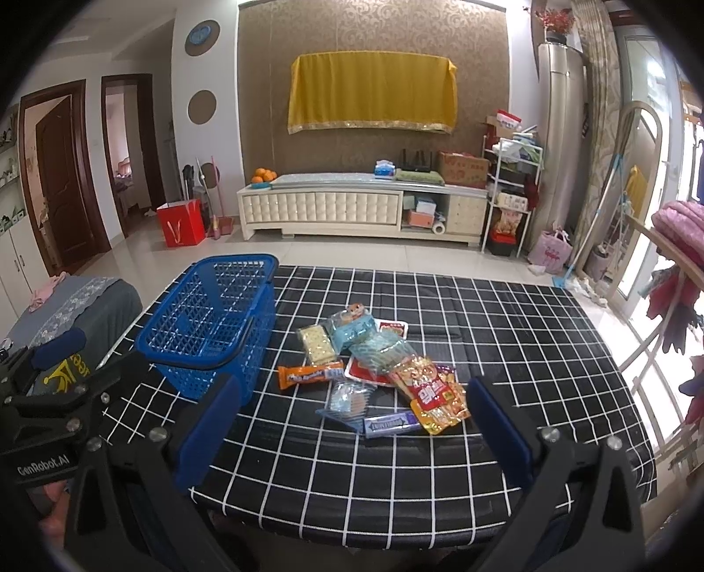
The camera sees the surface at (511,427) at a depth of 0.07 m.
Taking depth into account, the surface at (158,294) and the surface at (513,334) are 1.78 m apart.
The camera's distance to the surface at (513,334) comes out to 0.48 m.
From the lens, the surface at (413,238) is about 1.84 m away.
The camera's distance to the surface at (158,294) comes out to 1.36 m.
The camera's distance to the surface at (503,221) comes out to 1.56 m.
